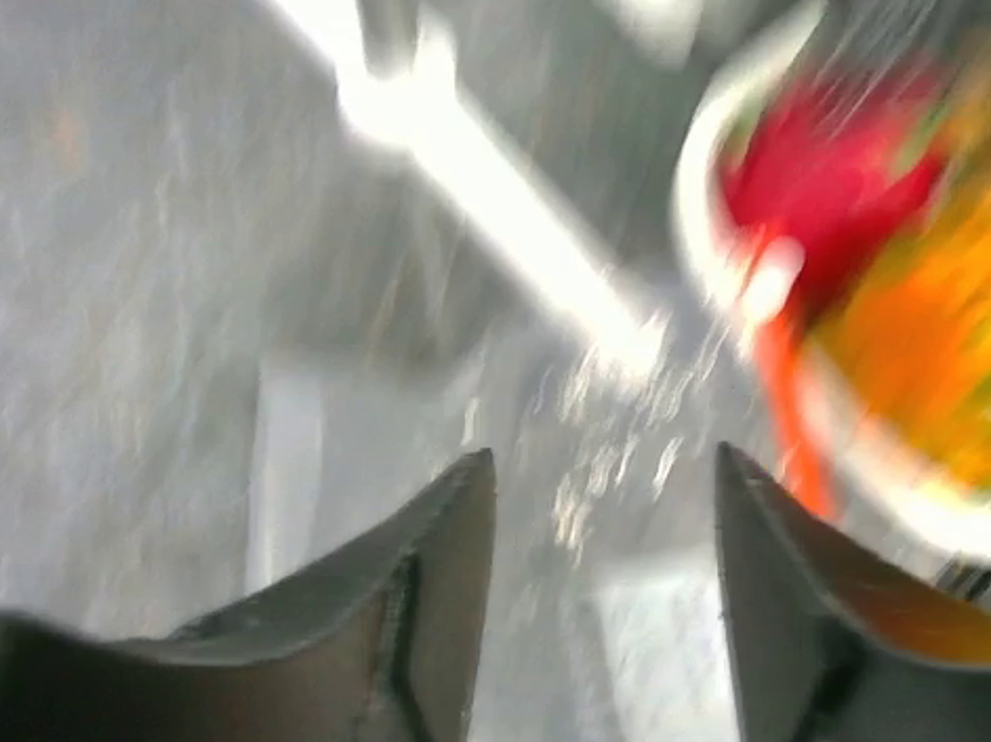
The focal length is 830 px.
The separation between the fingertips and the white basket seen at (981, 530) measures 220 mm.
